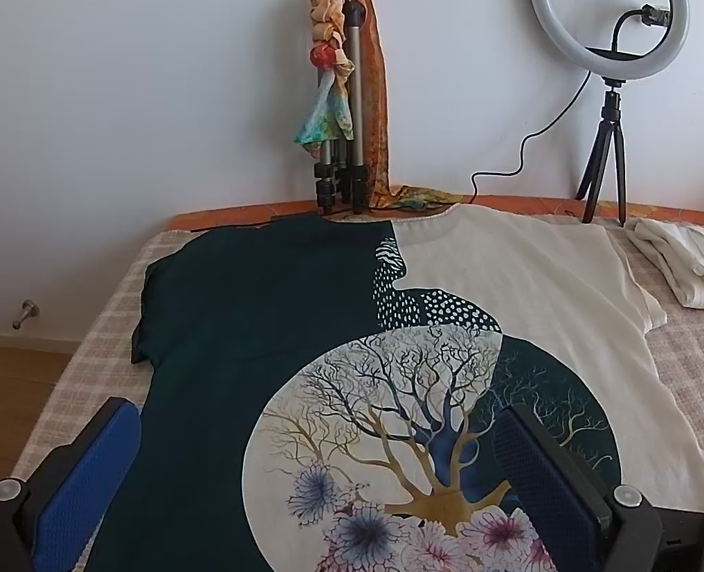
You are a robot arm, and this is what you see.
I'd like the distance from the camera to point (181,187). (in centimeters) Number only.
65.9
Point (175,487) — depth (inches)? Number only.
10.7
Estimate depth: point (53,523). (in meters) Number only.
0.057
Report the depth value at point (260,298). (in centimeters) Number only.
45.0
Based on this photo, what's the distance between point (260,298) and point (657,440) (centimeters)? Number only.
41.7
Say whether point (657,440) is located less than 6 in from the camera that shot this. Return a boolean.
false
